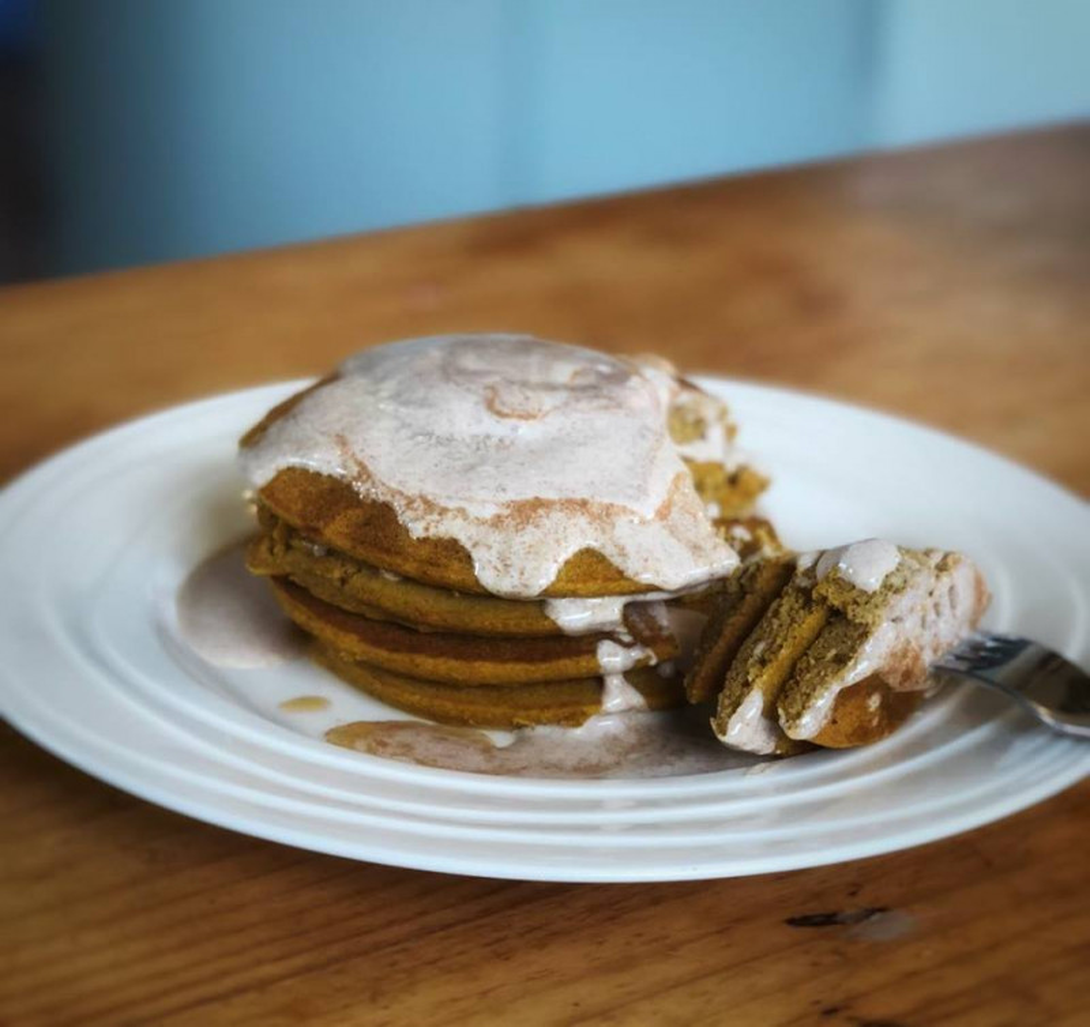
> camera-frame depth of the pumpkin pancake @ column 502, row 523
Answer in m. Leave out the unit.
0.53
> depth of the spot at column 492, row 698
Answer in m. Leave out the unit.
0.55
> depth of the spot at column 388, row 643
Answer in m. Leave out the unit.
0.55
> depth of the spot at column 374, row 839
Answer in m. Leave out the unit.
0.47
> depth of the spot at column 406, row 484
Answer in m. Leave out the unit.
0.54
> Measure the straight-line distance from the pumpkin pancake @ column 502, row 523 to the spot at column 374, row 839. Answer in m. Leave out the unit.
0.09
